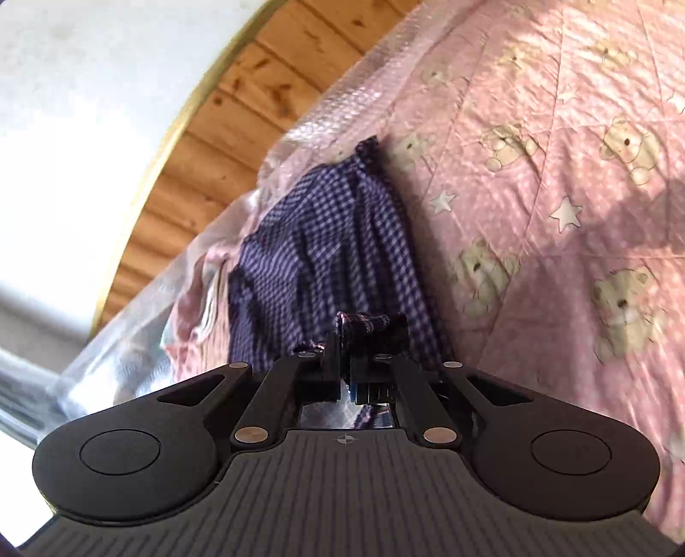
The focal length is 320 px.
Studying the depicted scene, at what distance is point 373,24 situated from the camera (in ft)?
1.148

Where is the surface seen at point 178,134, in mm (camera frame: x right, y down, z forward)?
(-268, -228, 409)

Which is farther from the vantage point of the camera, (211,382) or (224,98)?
(224,98)

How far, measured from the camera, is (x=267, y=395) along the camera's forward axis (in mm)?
74

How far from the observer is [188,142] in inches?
16.47

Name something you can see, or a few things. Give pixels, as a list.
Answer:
- pink quilt [556, 214]

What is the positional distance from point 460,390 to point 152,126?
1.740 ft

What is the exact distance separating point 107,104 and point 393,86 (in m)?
0.444

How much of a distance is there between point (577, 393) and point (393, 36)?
483 millimetres

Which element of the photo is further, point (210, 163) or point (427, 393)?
point (210, 163)

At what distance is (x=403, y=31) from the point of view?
0.360 metres

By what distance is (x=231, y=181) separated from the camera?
1.591ft

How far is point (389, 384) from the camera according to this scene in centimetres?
9.4

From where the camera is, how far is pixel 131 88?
0.330 meters

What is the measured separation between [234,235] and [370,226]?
32.3 cm

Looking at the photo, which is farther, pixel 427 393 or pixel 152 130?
pixel 152 130

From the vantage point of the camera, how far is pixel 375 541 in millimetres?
35

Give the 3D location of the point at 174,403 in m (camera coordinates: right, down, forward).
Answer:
(-0.045, 0.031, 0.068)
